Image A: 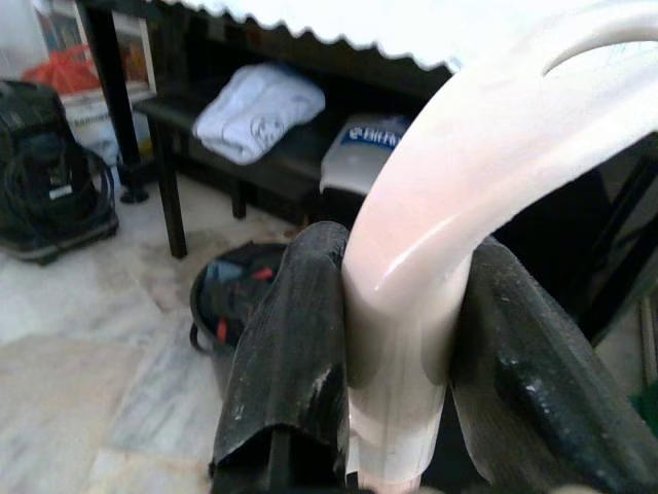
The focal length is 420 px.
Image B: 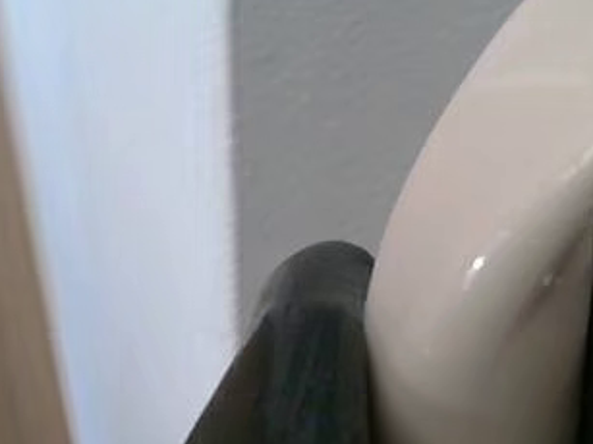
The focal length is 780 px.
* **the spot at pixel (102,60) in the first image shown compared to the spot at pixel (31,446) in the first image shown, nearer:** spot at pixel (31,446) in the first image shown
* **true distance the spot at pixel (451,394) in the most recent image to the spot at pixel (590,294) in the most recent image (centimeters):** 1.7
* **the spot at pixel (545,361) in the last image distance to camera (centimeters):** 6.0
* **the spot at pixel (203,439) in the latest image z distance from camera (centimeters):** 6.1
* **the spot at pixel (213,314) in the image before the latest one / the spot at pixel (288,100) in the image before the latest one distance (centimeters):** 41.1
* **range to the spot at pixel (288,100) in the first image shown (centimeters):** 77.8
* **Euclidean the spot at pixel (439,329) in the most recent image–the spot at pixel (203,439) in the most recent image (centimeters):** 2.0
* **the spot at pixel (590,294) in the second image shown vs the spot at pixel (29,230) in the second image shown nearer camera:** spot at pixel (590,294) in the second image shown
